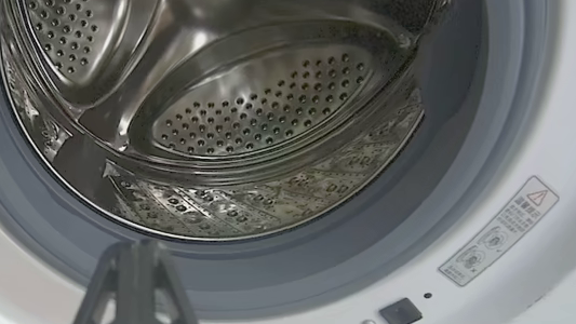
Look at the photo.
[request] What depth would a depth sensor at the camera report for point (256, 132)? A rough figure will do. Don't use digits.
[reply] Seven hundred fifty-two millimetres
[request] what is distance of point (161, 147) to the camera
A rough figure will do. Don't use digits.
[reply] Seven hundred forty-one millimetres
[request] Which sits in front relative to the camera, point (536, 231) or point (223, 84)?
[reply] Point (536, 231)
